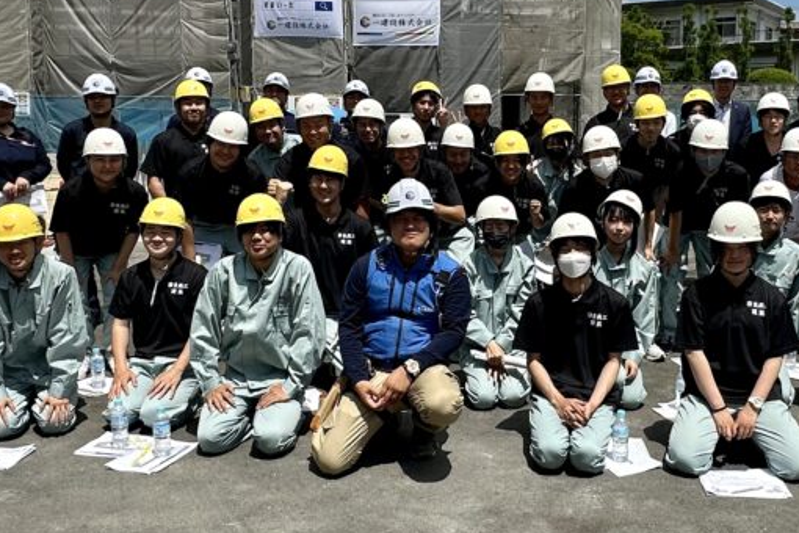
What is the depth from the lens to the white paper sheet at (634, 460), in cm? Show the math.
Edges: (608, 472), (644, 440)
Real size parallel to the image plane ≈ 26.1 cm
Size in the image = sqrt((644 - 608)^2 + (472 - 440)^2) = 48 px
Focal length ≈ 770 px
Depth = focal length * real size / size in the image = 770 * 26.1 / 48 = 418.7 cm
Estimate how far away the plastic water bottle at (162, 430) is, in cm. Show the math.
Edges: (161, 410), (161, 456)
Real size parallel to the image plane ≈ 25.9 cm
Size in the image = 456 - 410 = 46 px
Depth = focal length * real size / size in the image = 770 * 25.9 / 46 = 433.5 cm
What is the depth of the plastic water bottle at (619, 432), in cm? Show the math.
Edges: (620, 409), (617, 462)
Real size parallel to the image plane ≈ 29.8 cm
Size in the image = sqrt((620 - 617)^2 + (462 - 409)^2) = 53 px
Depth = focal length * real size / size in the image = 770 * 29.8 / 53 = 432.9 cm
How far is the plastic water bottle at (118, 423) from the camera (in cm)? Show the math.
Edges: (116, 397), (121, 450)
Real size parallel to the image plane ≈ 29.9 cm
Size in the image = sqrt((121 - 116)^2 + (450 - 397)^2) = 53 px
Depth = focal length * real size / size in the image = 770 * 29.9 / 53 = 434.4 cm
